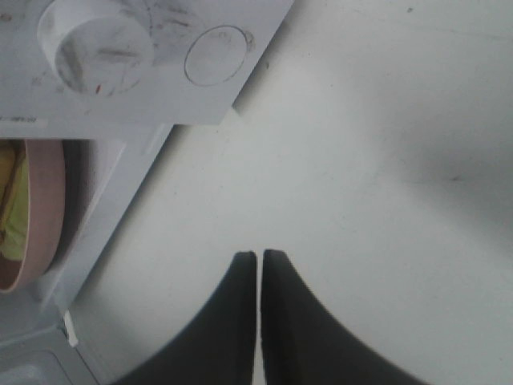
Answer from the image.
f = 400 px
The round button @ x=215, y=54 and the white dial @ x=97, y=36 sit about 6.9 cm from each other.
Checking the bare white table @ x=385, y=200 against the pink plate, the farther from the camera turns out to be the pink plate.
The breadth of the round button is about 3.5 cm.
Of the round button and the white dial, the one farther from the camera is the round button.
